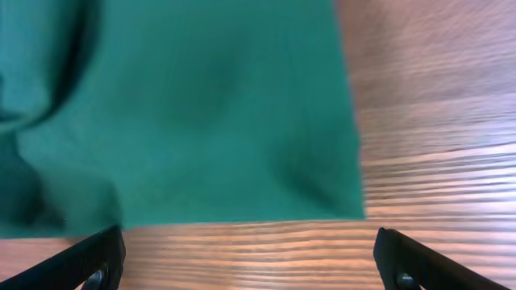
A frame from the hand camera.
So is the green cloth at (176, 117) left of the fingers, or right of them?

left

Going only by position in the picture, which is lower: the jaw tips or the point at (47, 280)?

the point at (47, 280)

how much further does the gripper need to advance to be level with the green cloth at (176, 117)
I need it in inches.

3.5 inches

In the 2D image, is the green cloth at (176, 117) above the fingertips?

yes

